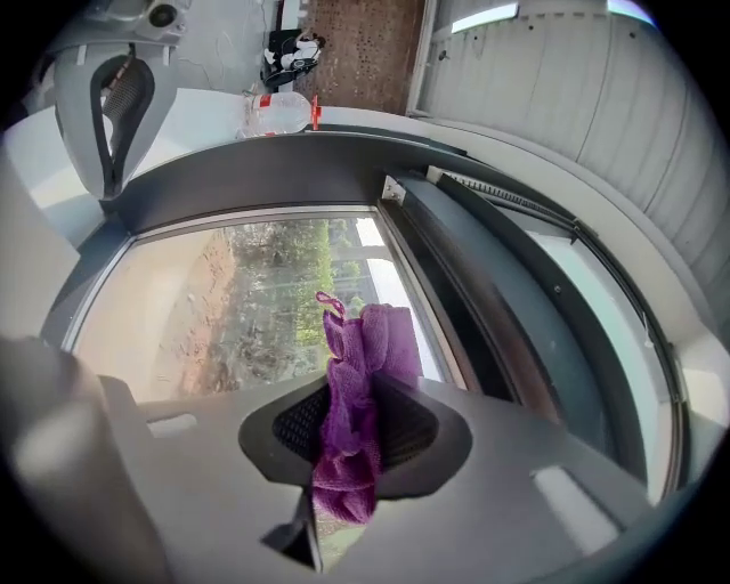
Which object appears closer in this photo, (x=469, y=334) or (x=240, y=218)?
(x=469, y=334)

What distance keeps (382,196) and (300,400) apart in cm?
32.2

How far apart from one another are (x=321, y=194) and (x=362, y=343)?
0.880 feet

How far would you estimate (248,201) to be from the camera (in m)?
0.25

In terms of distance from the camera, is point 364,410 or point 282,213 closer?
point 364,410

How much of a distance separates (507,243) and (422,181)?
159 mm

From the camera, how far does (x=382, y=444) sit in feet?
0.25

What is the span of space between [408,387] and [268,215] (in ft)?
1.07

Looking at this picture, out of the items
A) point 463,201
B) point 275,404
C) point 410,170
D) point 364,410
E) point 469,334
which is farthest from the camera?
point 410,170

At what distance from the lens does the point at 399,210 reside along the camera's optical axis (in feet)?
0.91

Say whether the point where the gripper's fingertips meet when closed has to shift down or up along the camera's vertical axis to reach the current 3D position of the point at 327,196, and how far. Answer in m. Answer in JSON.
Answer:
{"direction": "up", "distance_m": 0.210}

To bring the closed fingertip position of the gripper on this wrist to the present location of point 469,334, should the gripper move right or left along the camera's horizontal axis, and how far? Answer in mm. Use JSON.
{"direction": "right", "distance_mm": 106}

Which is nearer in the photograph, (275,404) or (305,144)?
(275,404)

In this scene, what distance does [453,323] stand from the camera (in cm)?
15.1

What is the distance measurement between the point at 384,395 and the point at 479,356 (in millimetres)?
99

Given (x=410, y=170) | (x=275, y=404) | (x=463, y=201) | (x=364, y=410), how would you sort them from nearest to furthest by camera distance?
(x=275, y=404) → (x=364, y=410) → (x=463, y=201) → (x=410, y=170)

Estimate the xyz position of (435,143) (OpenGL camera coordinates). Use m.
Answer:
(0.883, 1.721, -1.641)

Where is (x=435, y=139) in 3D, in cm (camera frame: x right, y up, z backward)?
(111.1, 221.8, -204.2)

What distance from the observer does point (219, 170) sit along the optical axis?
198 millimetres

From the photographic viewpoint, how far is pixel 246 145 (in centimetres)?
18.5

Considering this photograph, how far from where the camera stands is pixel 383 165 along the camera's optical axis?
0.25 metres

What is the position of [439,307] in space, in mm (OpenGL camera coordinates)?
(78, -21, -165)

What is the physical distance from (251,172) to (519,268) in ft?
1.21

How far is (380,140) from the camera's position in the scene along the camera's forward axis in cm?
22.0

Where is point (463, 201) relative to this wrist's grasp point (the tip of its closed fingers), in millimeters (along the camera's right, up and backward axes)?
(143, 166, -92)

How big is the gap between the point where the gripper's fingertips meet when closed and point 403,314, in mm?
50

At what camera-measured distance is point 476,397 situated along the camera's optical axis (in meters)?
0.06
